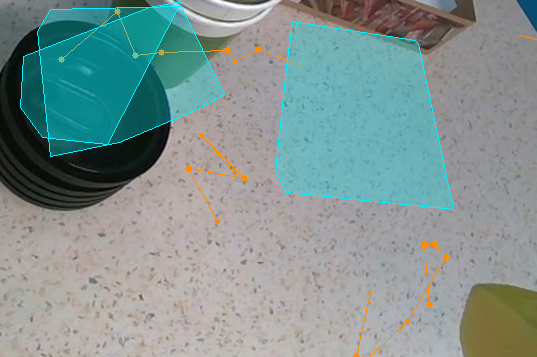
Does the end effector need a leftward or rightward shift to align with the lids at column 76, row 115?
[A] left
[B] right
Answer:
[A] left
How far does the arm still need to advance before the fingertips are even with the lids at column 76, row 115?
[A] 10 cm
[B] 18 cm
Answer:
[B] 18 cm
